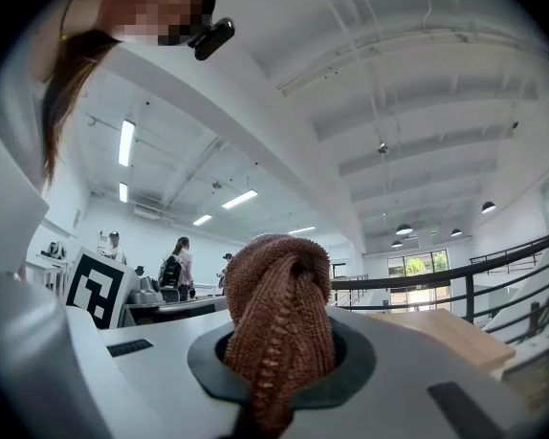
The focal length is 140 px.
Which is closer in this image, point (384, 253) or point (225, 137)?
point (225, 137)

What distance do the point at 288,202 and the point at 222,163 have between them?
2778 mm

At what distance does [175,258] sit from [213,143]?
236.3 cm

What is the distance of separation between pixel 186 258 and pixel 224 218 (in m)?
5.281

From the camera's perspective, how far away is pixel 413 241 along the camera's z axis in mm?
5352

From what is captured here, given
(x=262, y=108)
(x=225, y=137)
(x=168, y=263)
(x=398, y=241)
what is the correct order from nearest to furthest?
(x=225, y=137) → (x=262, y=108) → (x=168, y=263) → (x=398, y=241)

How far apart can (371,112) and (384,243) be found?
21.681ft

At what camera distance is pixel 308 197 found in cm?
213.5

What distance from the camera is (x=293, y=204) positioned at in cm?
565.1

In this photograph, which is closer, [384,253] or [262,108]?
[262,108]

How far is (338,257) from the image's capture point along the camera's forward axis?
20.719ft

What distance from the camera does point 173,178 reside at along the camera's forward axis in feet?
12.934

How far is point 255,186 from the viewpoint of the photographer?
4.701 m

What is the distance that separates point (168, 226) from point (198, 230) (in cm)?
143.1

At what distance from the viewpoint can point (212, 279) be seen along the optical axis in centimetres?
675.8

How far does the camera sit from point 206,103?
0.891m

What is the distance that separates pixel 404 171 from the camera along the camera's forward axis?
321.3 cm

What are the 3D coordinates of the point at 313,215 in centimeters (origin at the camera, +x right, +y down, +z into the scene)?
(174.9, -18.2, 638.8)

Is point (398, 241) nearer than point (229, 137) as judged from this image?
No

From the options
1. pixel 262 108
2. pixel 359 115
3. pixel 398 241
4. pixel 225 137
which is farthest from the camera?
pixel 398 241

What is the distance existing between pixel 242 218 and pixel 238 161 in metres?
3.675

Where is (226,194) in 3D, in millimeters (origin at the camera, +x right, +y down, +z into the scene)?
(-1745, -906, 5113)

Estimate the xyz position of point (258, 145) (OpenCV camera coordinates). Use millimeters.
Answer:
(-153, -695, 1295)
